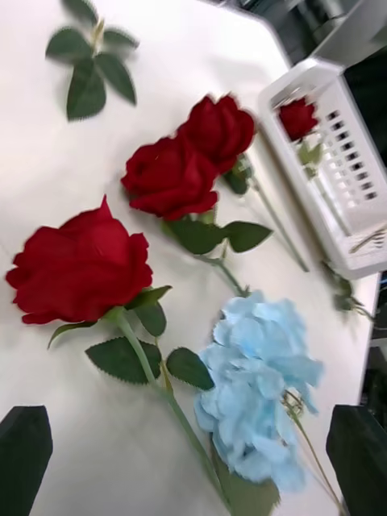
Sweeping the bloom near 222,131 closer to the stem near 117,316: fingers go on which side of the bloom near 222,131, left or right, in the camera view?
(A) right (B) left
(A)
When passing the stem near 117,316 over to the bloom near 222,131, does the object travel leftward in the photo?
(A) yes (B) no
(B)
